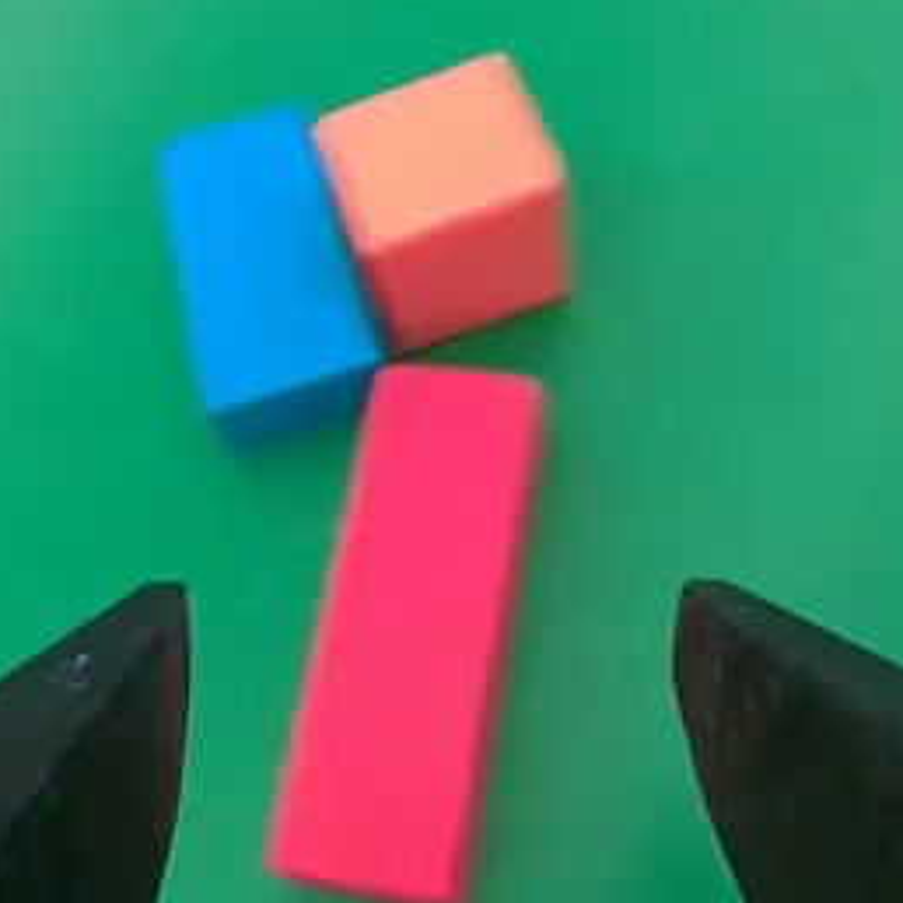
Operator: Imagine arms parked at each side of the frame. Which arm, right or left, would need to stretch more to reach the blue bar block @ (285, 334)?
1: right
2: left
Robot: 1
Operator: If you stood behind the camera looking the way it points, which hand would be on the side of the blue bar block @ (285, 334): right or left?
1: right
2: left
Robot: 2
